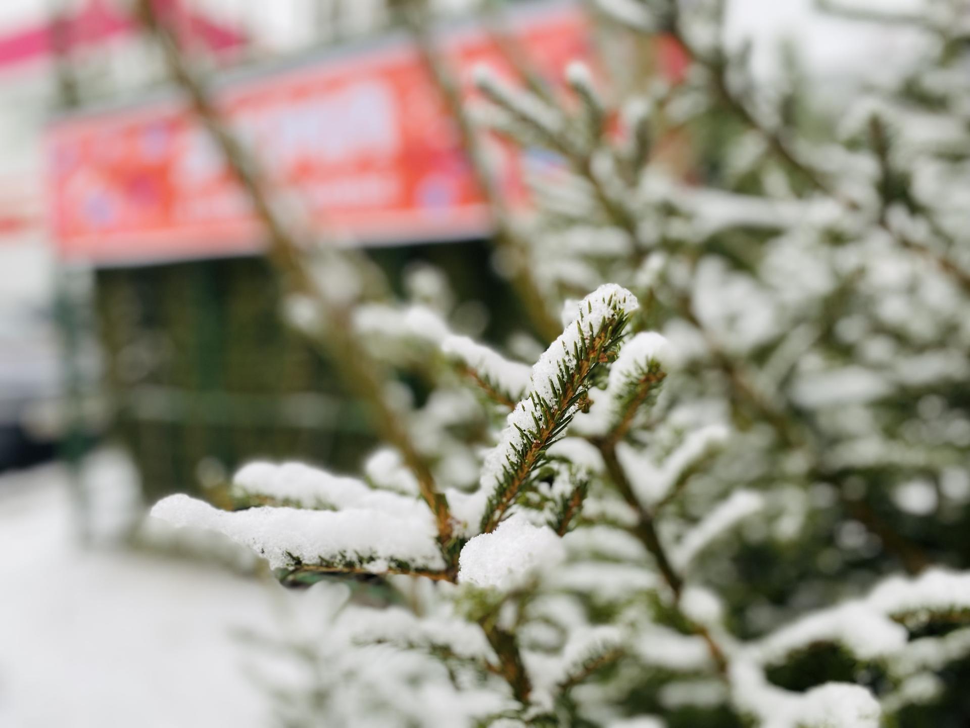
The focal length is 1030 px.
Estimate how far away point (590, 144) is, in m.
0.575
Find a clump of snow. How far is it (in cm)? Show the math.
Location: (314, 535)
Opposite edges: (151, 514), (439, 552)
Apparent size = √((439 − 151)² + (552 − 514)²) = 290 px
Real size ≈ 8.7 cm
Distance from the camera = focal length × real size / apparent size = 1030 × 8.7 / 290 = 30.9 cm
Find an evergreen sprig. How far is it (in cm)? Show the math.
Location: (555, 401)
Opposite edges: (481, 529), (621, 288)
Apparent size = √((621 − 481)² + (529 − 288)²) = 279 px
Real size ≈ 7.8 cm
Distance from the camera = focal length × real size / apparent size = 1030 × 7.8 / 279 = 28.8 cm
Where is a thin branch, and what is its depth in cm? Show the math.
Location: (658, 549)
Opposite edges: (599, 441), (724, 674)
Apparent size = √((724 − 599)² + (674 − 441)²) = 264 px
Real size ≈ 10.8 cm
Distance from the camera = focal length × real size / apparent size = 1030 × 10.8 / 264 = 42.1 cm
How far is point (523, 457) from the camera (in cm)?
29.7
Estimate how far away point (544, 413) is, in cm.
28.7
